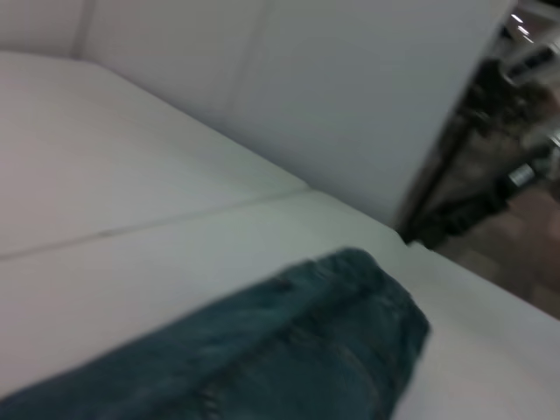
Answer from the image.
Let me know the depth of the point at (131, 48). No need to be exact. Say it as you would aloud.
One thousand one hundred fourteen millimetres.
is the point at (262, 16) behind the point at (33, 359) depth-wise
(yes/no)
Yes.
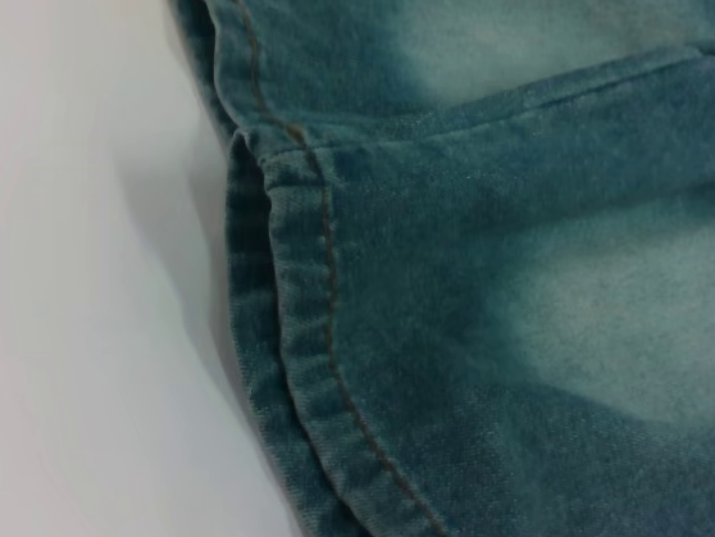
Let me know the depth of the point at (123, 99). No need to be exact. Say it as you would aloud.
Two hundred thirty millimetres.
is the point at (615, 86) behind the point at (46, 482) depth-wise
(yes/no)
Yes.
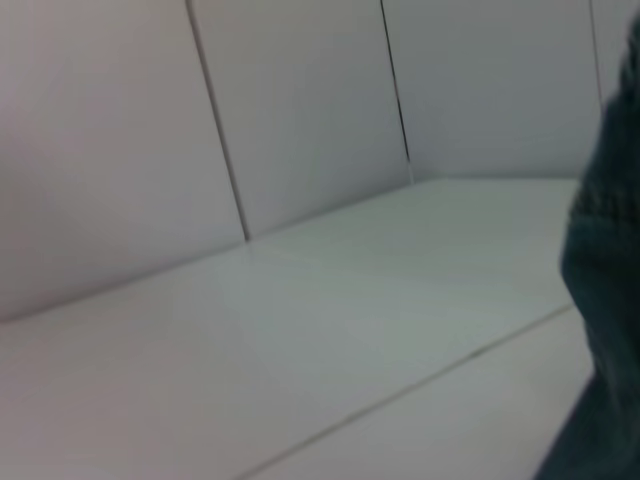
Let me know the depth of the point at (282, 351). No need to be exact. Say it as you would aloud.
Four hundred ninety millimetres.
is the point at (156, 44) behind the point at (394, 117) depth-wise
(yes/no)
No.
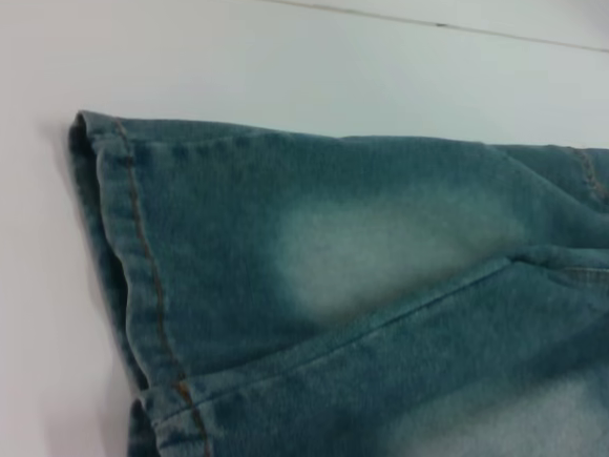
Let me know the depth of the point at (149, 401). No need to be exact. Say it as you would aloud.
Two hundred thirteen millimetres.
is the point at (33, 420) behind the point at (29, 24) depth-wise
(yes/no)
No.
